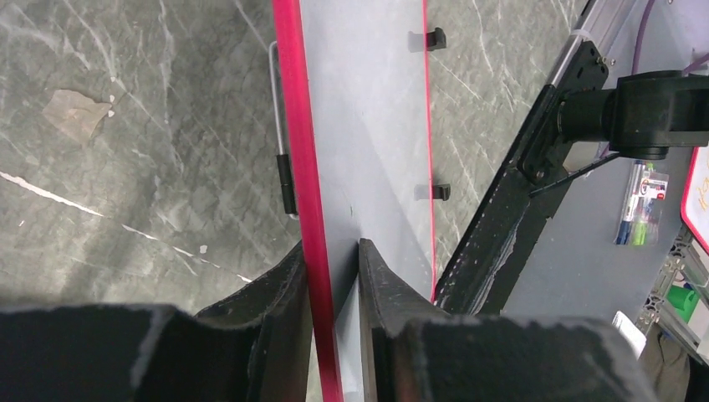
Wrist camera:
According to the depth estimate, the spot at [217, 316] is 2.8 inches from the camera.
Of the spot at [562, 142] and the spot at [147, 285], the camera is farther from the spot at [562, 142].
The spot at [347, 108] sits 5.2 inches from the camera.
